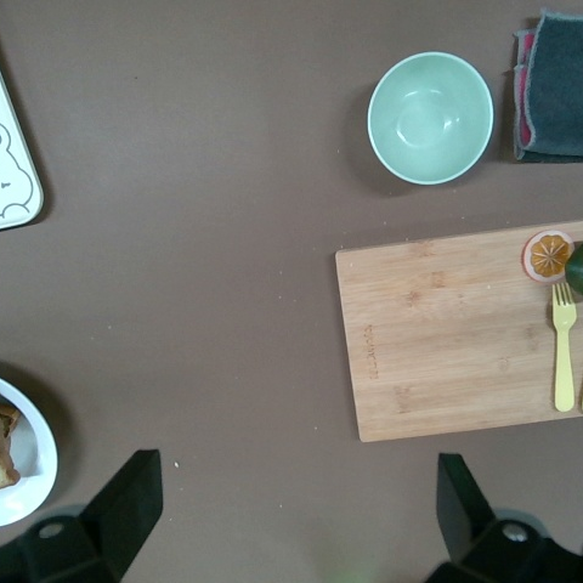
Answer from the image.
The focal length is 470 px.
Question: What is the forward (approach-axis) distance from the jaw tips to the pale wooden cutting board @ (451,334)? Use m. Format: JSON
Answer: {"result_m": 0.375}

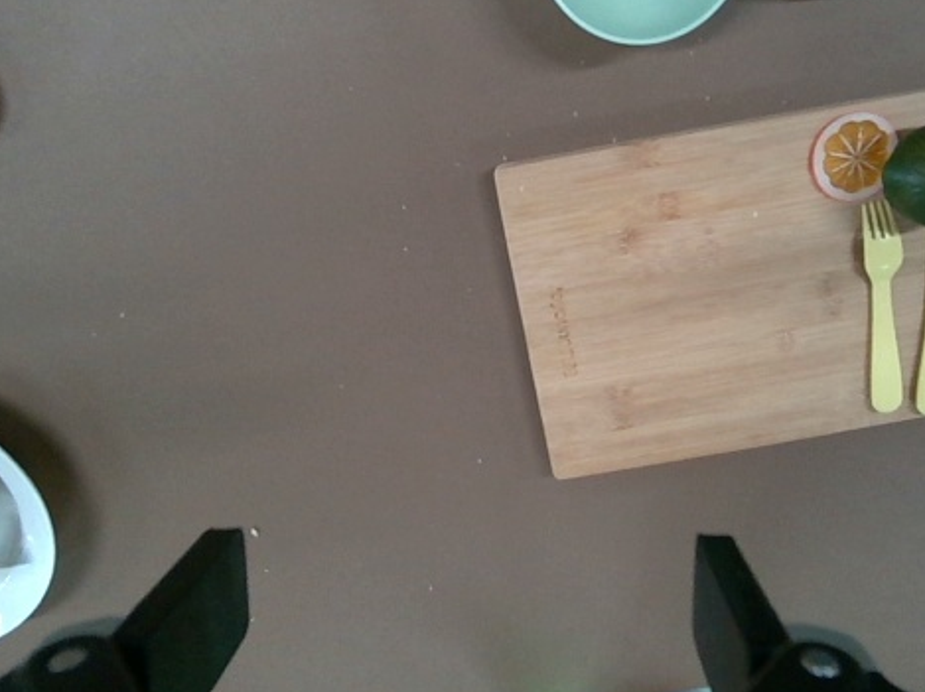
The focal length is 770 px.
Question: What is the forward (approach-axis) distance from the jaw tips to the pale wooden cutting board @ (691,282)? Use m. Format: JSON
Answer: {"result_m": 0.361}

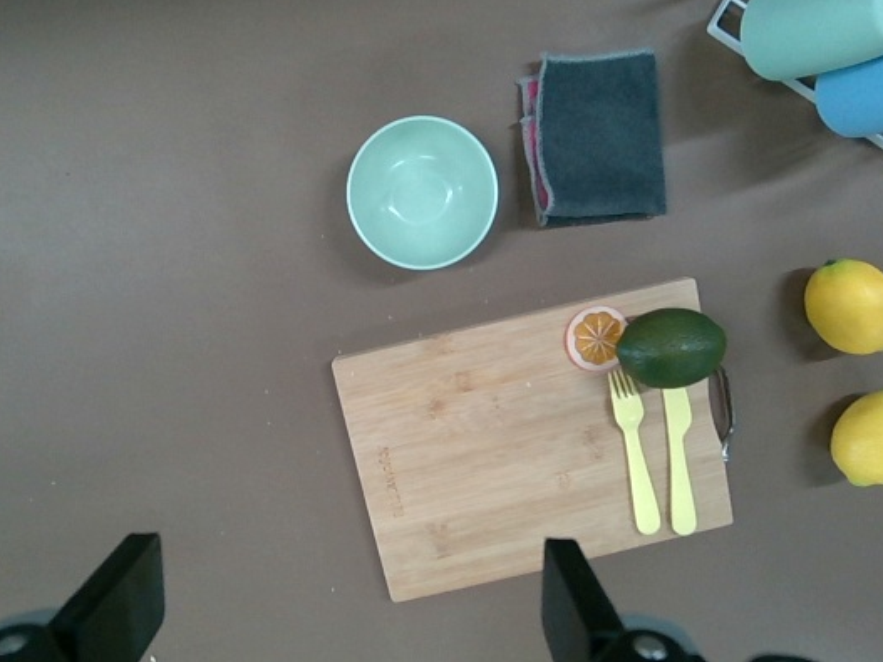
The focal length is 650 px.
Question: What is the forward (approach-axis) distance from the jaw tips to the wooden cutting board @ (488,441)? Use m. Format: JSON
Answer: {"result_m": 0.410}

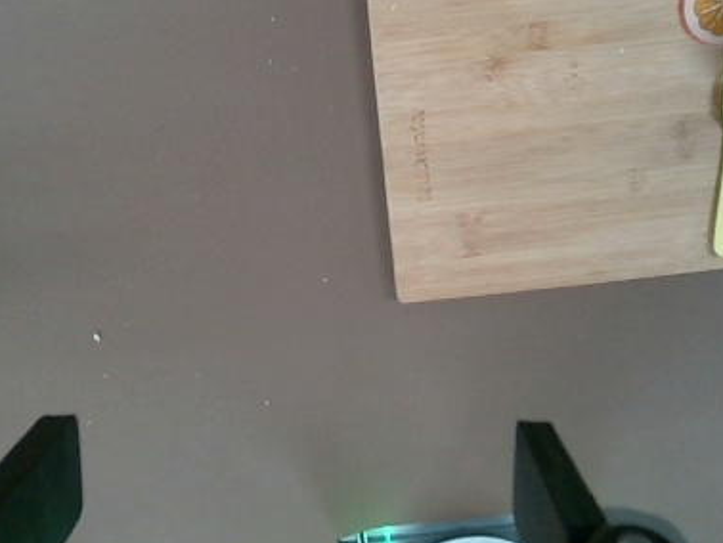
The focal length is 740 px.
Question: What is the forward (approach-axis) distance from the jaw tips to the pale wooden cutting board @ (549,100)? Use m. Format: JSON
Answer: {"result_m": 0.351}

